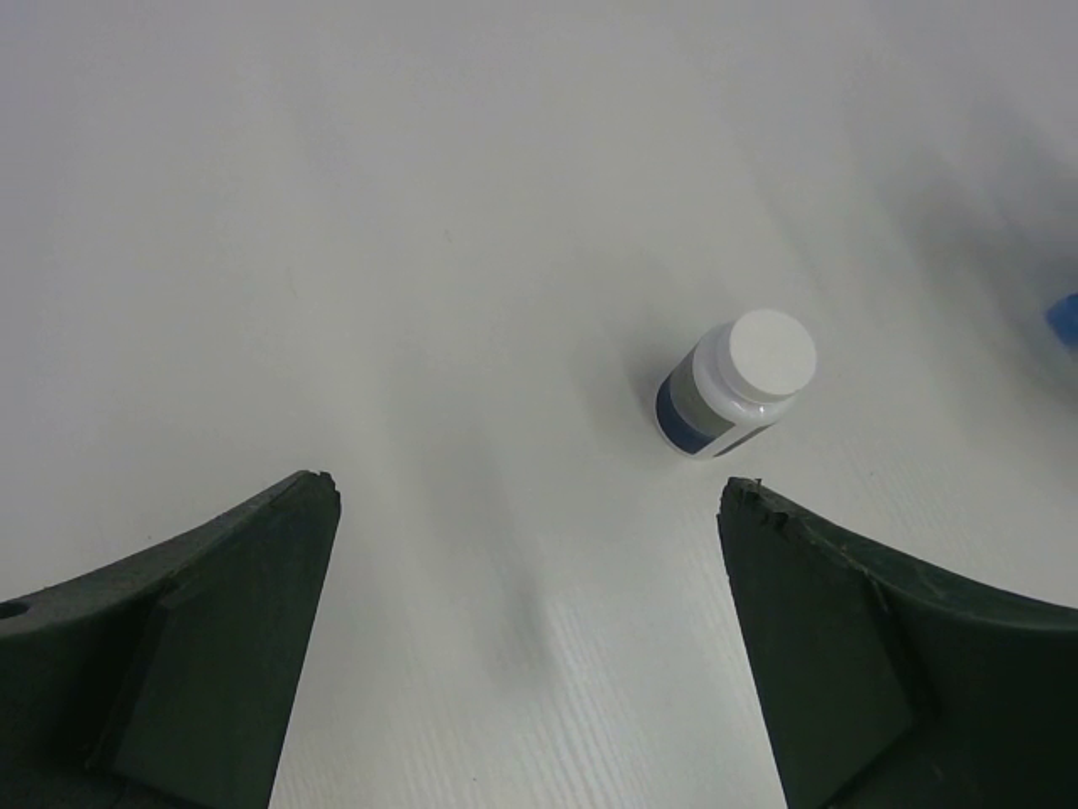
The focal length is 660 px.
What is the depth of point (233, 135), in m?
0.364
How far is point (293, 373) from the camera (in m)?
0.327
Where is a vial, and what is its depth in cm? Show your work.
Position in the image: (747, 371)
Edges: (698, 345), (775, 422)
Size in the image = √((775 − 698)² + (422 − 345)²) = 109 px
Physical size ≈ 4.7 cm
Depth = focal length × physical size / size in the image = 660 × 4.7 / 109 = 28.5 cm
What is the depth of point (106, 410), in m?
0.309
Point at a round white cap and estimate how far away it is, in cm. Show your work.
Position in the image: (772, 349)
Edges: (731, 350), (816, 363)
Size in the image = √((816 − 731)² + (363 − 350)²) = 86 px
Physical size ≈ 3.6 cm
Depth = focal length × physical size / size in the image = 660 × 3.6 / 86 = 27.6 cm
